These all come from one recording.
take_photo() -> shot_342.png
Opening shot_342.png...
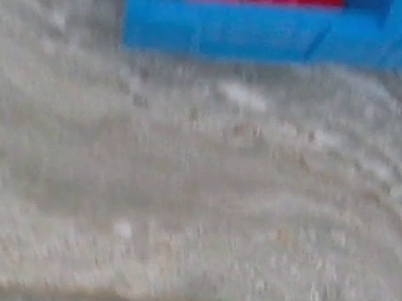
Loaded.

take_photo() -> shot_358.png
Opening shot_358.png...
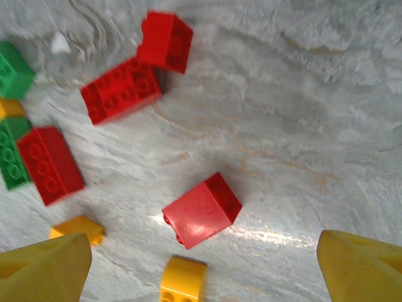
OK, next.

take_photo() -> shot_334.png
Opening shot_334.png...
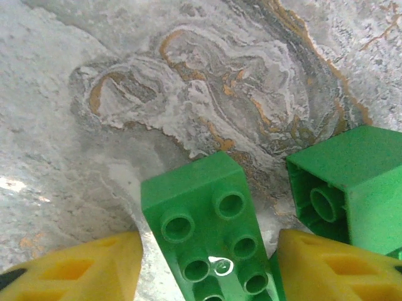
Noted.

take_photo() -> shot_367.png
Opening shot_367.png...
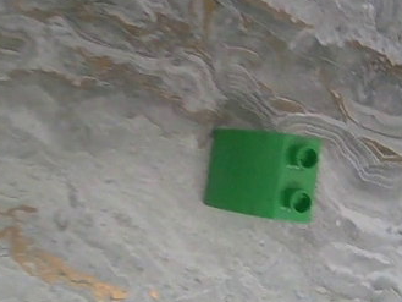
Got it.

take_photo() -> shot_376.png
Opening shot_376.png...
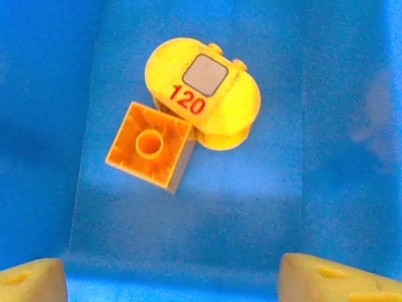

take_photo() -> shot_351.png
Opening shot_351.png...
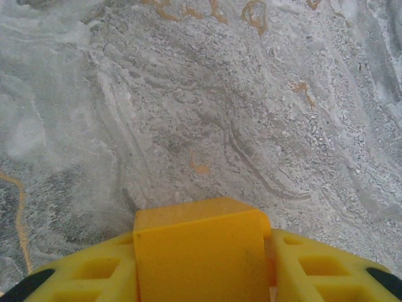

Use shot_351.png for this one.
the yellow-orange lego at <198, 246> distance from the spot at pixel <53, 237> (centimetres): 5.8
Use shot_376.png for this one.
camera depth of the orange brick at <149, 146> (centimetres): 19.1
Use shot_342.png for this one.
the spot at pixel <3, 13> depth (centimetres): 36.0
